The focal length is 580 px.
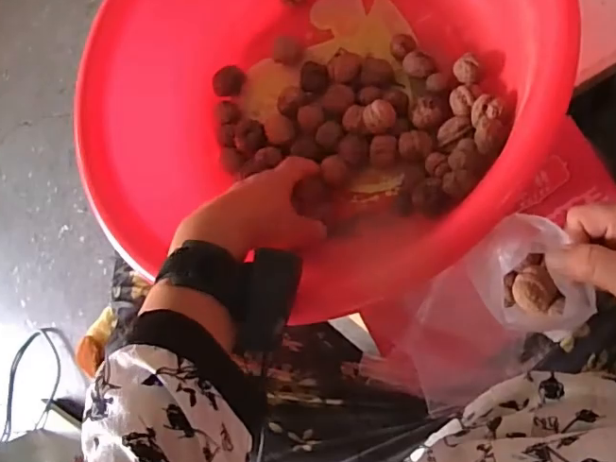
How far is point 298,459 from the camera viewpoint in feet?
1.55

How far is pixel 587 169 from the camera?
50.6cm

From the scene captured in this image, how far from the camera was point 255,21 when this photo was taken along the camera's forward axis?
65.2 cm

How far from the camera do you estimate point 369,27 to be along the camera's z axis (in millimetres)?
625

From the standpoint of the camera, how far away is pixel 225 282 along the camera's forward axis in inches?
15.77

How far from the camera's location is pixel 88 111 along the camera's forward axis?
0.57m

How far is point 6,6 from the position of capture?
1515mm

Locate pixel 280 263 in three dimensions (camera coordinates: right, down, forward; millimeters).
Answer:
(-20, 23, 406)

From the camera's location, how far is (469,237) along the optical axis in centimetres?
38.8

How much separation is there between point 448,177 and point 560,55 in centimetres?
16.5

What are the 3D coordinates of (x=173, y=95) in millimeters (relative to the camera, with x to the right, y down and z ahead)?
(-153, -146, 624)

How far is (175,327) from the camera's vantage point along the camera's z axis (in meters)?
0.39

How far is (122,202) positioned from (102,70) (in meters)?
0.15

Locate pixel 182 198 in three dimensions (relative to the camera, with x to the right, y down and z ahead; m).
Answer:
(-0.130, -0.031, 0.590)
